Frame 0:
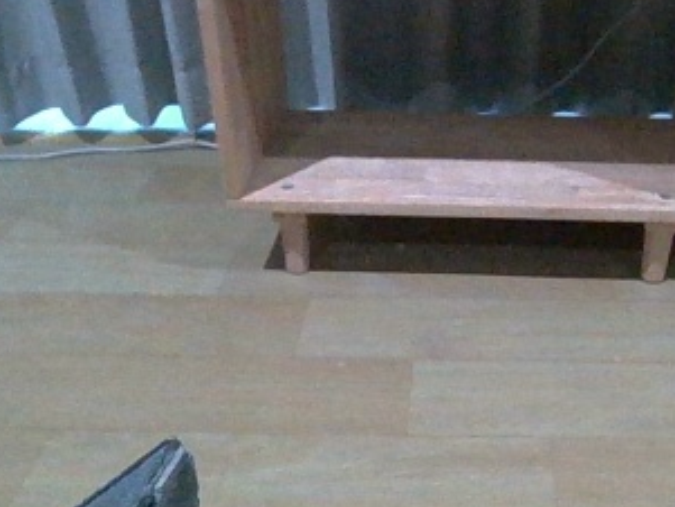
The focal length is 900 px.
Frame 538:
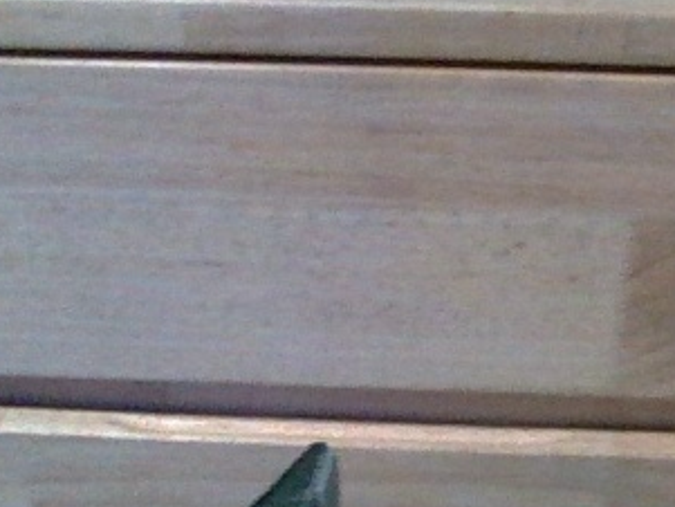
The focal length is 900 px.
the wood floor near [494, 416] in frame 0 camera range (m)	0.92
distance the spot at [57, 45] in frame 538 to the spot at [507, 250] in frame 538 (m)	0.16
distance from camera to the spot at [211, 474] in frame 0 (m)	0.88
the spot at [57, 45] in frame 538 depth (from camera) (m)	0.30
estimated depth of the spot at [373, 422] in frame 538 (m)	0.38
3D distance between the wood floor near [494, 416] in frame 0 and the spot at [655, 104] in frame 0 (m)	0.62
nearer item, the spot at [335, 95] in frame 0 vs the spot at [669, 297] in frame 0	spot at [669, 297] in frame 0
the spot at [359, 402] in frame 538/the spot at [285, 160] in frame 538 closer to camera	spot at [285, 160] in frame 538
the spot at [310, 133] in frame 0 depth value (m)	1.29
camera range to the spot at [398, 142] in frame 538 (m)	0.30
